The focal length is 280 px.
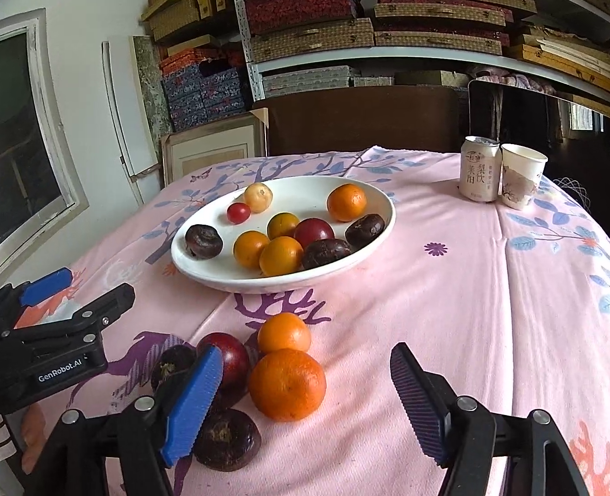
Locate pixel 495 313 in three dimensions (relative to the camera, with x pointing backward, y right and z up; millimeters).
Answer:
(-189, 157, -50)

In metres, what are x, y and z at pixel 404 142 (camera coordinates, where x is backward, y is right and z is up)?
(-1.048, 0.400, 0.438)

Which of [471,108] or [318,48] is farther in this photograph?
[318,48]

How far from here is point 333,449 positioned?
0.132m

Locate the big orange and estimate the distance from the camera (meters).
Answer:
(286, 384), 0.140 meters

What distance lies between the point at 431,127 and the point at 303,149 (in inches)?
21.86

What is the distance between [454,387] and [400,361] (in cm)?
8.9

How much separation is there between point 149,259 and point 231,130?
3.426ft

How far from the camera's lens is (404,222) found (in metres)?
0.330

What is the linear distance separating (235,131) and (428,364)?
1.288 meters

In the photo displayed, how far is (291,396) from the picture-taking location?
139 millimetres

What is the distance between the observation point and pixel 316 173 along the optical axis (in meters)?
0.516

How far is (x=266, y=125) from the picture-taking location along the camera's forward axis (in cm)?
117.1

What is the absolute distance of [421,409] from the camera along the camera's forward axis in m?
0.075

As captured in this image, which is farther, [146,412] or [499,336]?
[499,336]

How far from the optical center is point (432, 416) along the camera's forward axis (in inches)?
2.60

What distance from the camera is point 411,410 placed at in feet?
0.270

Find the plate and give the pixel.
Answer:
[196,265]

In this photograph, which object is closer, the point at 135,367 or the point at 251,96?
the point at 135,367
